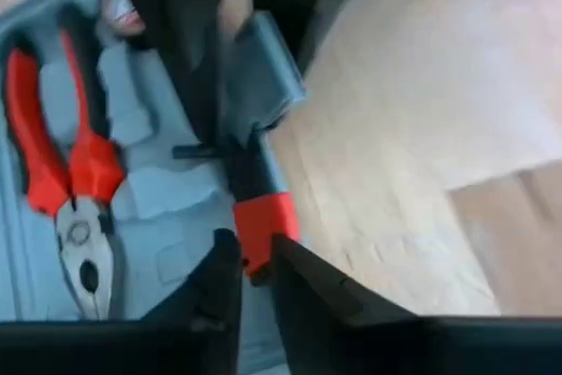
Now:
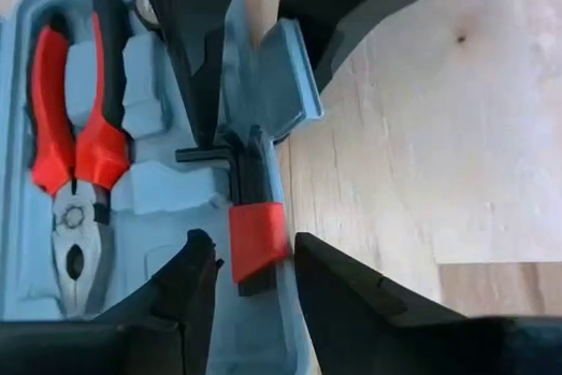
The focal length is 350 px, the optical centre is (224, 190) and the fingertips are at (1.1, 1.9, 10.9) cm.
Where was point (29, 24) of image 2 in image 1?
out of view
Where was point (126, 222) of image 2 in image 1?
[131, 228]
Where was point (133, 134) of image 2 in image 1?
[124, 144]
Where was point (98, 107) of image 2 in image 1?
[84, 124]
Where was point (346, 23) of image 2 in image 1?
[323, 0]
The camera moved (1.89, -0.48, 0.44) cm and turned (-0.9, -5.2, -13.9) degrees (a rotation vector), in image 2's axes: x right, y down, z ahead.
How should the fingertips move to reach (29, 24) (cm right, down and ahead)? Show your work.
Same point in image 1: out of view, so can't triangulate
Depth by eye ≈ 18.1 cm
Right of the camera ≈ -10.2 cm
Down from the camera ≈ -8.7 cm
Offset = (right, down, depth) − fingertips = (-10.2, -8.7, 18.1) − (1.1, 1.9, 10.9) = (-11.3, -10.6, 7.2) cm
If I closed now, would that point be between the fingertips? no
